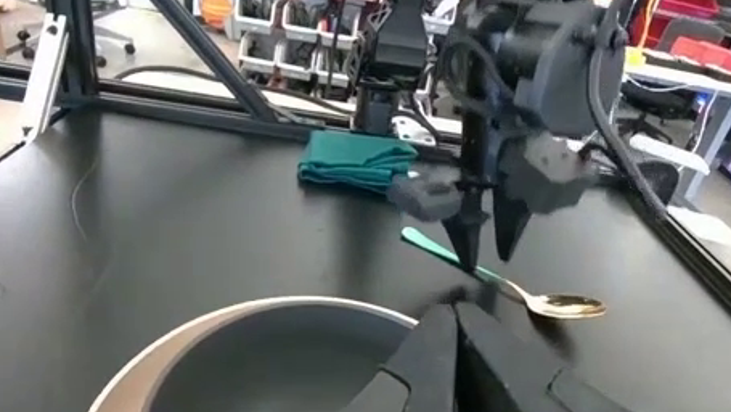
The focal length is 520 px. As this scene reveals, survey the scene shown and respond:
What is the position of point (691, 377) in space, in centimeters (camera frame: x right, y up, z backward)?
(26.1, -13.7, -38.6)

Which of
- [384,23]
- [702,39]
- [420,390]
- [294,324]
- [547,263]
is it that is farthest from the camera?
[702,39]

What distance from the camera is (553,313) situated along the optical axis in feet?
1.373

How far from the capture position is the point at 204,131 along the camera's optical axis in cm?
65.3

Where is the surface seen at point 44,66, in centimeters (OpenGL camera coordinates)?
(-34.2, 14.8, -58.0)

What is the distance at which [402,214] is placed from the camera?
0.545 metres

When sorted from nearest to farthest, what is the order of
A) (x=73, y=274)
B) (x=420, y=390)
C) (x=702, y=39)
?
(x=420, y=390) < (x=73, y=274) < (x=702, y=39)

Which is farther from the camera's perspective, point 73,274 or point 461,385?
point 73,274

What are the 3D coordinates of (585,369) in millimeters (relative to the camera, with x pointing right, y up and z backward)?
(169, -125, -378)

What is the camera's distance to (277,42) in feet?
6.928

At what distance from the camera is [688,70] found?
96.23 inches

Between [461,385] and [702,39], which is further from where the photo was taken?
[702,39]

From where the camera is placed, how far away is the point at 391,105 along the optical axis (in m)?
0.667

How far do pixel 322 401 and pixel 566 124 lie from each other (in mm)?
221

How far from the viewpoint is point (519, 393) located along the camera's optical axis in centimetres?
6.3

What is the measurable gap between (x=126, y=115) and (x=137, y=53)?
279.3 cm

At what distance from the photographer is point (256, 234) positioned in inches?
18.63

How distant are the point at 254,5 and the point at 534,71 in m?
2.020

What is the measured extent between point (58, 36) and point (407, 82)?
39.1 cm

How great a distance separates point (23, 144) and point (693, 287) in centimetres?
70.6

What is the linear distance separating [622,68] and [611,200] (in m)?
0.397

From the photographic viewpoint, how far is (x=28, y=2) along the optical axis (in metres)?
3.165

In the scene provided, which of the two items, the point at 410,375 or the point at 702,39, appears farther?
the point at 702,39
